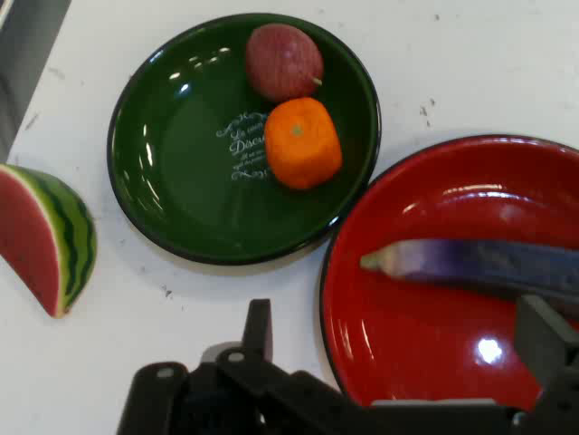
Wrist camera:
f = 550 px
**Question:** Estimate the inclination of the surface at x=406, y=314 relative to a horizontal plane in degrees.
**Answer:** about 1°

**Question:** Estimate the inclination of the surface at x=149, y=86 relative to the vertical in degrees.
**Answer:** about 30°

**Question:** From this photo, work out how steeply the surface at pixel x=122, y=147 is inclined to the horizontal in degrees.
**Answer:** about 58°

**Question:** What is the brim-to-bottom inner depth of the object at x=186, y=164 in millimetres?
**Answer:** about 30 millimeters

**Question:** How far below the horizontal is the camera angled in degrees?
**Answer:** about 68°

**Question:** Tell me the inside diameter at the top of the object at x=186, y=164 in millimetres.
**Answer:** about 212 millimeters

